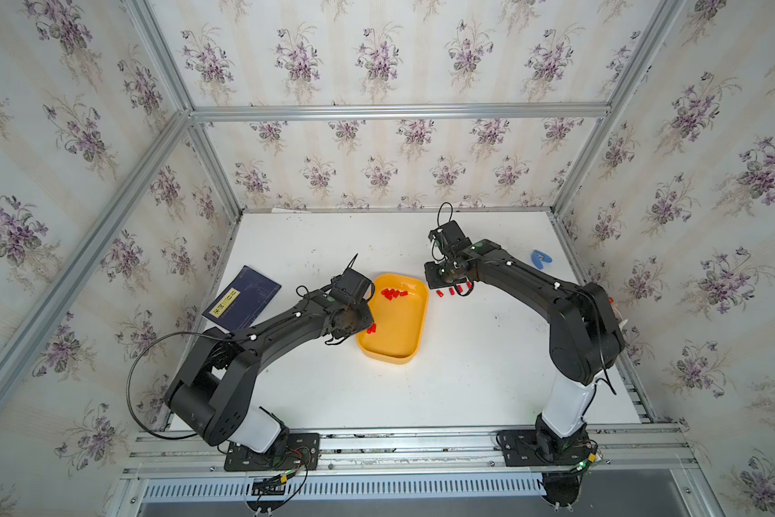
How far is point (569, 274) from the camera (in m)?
1.071
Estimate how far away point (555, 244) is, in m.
1.145
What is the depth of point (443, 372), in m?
0.859
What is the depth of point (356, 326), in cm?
77.4
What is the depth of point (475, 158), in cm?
112.1
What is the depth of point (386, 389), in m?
0.838
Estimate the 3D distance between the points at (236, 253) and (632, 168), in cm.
121.8
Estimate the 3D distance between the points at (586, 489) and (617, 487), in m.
0.065
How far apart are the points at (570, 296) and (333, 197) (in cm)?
89.0
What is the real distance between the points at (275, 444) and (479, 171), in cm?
97.3
